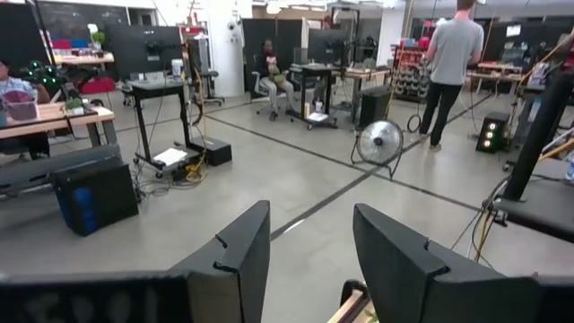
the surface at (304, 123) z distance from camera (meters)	4.9
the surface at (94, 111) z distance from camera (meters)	2.3
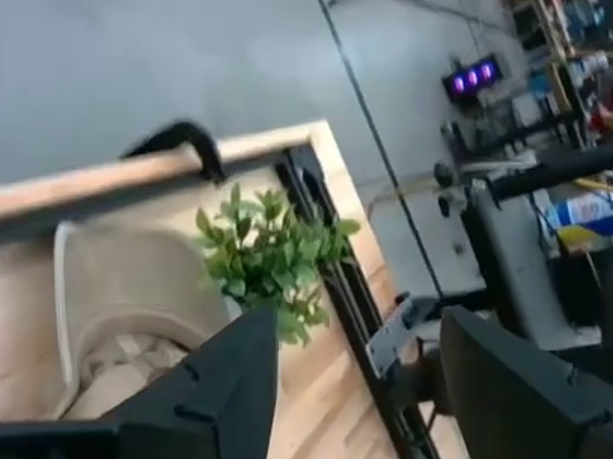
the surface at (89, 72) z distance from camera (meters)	1.5
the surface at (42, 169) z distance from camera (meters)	1.3
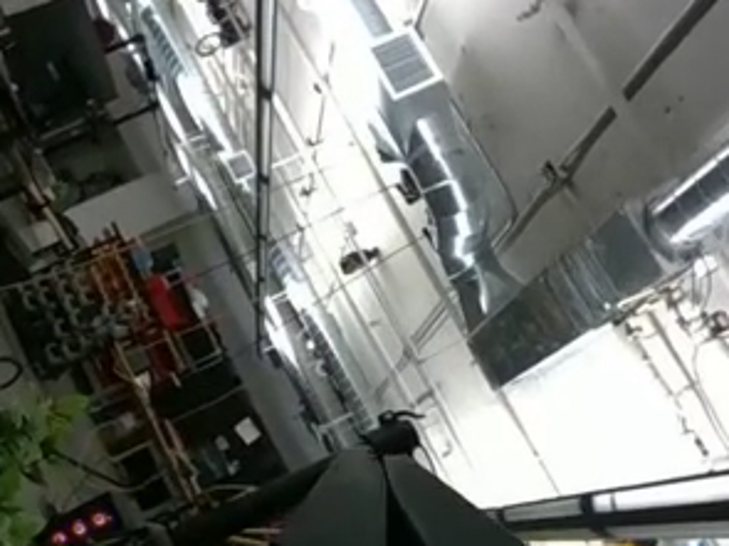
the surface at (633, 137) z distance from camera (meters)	2.8
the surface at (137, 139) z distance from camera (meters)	4.4
